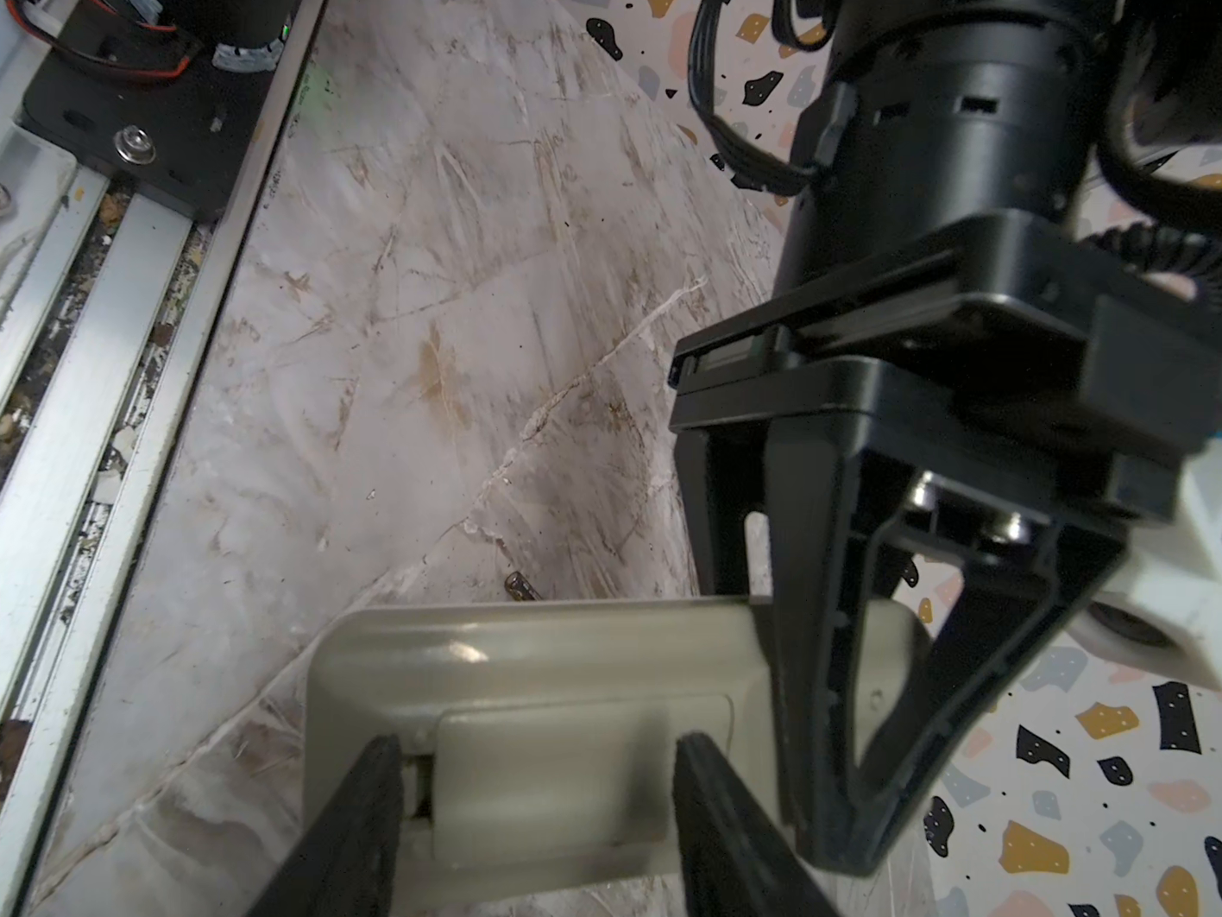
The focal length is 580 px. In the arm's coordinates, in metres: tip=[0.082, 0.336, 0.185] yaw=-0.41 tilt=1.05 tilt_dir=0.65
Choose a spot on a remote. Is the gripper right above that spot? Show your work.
Remote: at (534, 639)
Spot straight below the gripper: (514, 762)
Offset right in the image ≈ 0.003 m
Offset up in the image ≈ 0.019 m
Image right, in the arm's axes = (cos(yaw), sin(yaw)) = (cos(-0.41), sin(-0.41)) = (0.917, -0.399)
Image up, in the arm's axes = (-sin(yaw), cos(yaw)) = (0.399, 0.917)
Move = offset right × image right + offset up × image up = 0.003 × (0.917, -0.399) + 0.019 × (0.399, 0.917) = (0.010, 0.016) m
Goal = tip + move = (0.082, 0.336) + (0.010, 0.016) = (0.092, 0.352) m
Length of the move = √(0.010² + 0.016²) = 0.019 m
Lined up (within 0.02 m)? 0.019 < 0.02, so yes
